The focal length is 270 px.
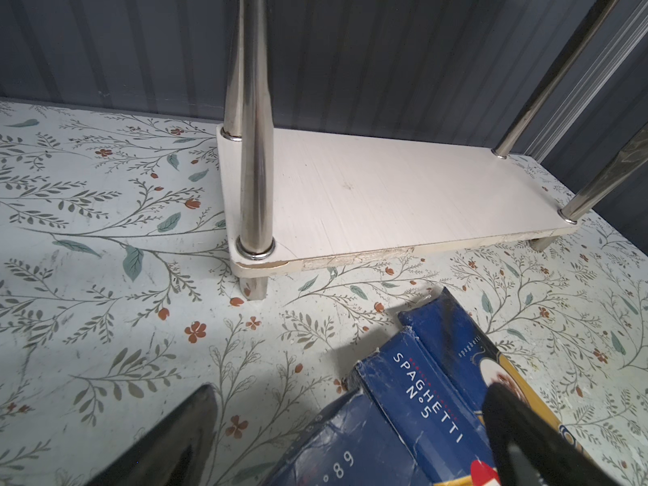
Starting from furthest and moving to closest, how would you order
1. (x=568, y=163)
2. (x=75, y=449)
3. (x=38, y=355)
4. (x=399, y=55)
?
(x=568, y=163)
(x=399, y=55)
(x=38, y=355)
(x=75, y=449)

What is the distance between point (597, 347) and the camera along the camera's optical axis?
316 mm

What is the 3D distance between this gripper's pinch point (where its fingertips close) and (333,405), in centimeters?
8.2

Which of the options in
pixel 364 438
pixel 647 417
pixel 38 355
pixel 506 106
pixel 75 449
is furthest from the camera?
pixel 506 106

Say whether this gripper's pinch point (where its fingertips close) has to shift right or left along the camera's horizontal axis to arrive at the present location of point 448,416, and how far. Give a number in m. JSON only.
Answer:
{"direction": "right", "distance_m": 0.084}

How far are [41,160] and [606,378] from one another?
677 millimetres

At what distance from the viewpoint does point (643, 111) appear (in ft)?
1.75

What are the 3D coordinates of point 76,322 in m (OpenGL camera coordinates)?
(-0.188, -0.057, -0.228)

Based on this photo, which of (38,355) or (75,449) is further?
(38,355)

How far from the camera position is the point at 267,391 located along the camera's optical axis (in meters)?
0.22

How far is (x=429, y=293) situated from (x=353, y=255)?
132 millimetres

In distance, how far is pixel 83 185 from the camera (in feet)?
1.03

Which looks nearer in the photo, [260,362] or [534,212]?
[260,362]

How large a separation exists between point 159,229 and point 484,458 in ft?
1.12

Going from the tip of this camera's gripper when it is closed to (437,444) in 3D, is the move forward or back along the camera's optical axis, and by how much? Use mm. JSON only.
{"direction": "forward", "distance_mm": 86}

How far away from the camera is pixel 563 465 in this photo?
57mm

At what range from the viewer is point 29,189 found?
0.30 meters

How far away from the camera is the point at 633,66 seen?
0.55 m

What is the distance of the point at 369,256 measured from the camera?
10.04 inches

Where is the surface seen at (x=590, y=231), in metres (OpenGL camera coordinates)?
(0.554, 0.023, -0.513)

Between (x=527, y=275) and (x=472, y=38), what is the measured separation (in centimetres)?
42.2

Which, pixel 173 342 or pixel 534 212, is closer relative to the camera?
pixel 173 342

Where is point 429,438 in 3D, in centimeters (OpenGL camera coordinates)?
(7.4, -12.6, -18.1)

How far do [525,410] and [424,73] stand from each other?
585 mm

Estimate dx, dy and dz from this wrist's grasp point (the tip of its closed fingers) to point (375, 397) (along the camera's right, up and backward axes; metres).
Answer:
(0.030, -0.056, -0.105)

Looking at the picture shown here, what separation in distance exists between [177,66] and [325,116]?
0.24 m

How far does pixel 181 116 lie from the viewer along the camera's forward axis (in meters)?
0.48
